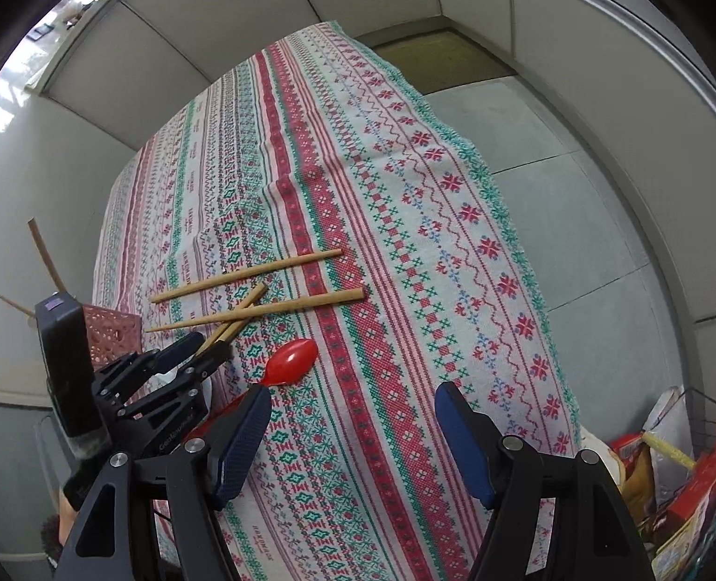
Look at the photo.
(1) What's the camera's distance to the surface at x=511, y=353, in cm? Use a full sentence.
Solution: From where the picture was taken, the surface at x=511, y=353 is about 16.0 cm away.
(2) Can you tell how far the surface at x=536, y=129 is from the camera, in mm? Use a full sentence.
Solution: The range from the camera to the surface at x=536, y=129 is 514 mm.
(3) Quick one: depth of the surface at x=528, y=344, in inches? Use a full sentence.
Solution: The surface at x=528, y=344 has a depth from the camera of 6.3 in.
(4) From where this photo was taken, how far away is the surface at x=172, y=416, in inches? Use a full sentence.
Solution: The distance from the camera to the surface at x=172, y=416 is 5.1 in.
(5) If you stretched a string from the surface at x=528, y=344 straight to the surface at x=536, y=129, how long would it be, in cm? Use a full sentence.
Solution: The distance from the surface at x=528, y=344 to the surface at x=536, y=129 is 64.1 cm.
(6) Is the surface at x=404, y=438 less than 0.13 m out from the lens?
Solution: no
